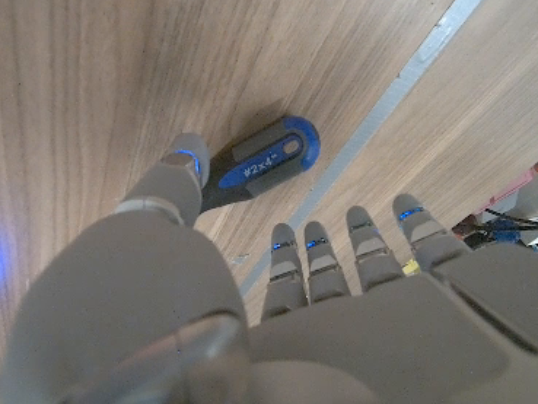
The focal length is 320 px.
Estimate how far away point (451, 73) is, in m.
0.22
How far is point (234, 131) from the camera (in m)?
0.21
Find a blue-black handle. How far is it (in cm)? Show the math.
Position in the image: (258, 164)
Edges: (242, 141), (268, 189)
Size in the image = √((268 - 242)² + (189 - 141)²) = 55 px
Actual size ≈ 3.2 cm
Distance = focal length × actual size / size in the image = 320 × 3.2 / 55 = 18.6 cm
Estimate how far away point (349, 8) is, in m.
0.17
